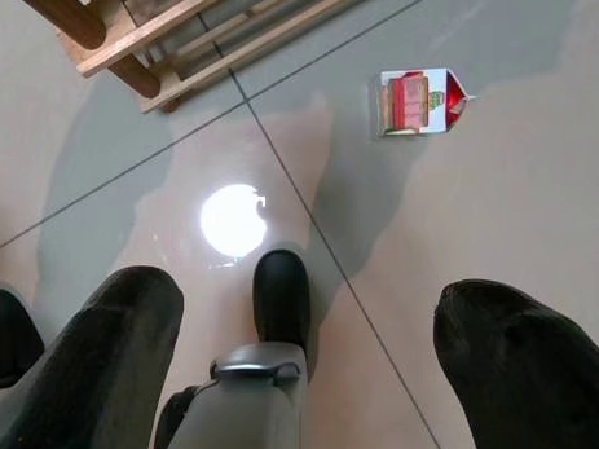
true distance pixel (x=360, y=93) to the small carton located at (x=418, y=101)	9 cm
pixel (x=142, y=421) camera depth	8 cm
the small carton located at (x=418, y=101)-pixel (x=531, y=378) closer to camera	Pixel (x=531, y=378)
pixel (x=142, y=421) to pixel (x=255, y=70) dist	61 cm
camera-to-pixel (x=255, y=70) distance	65 cm
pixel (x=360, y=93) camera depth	65 cm
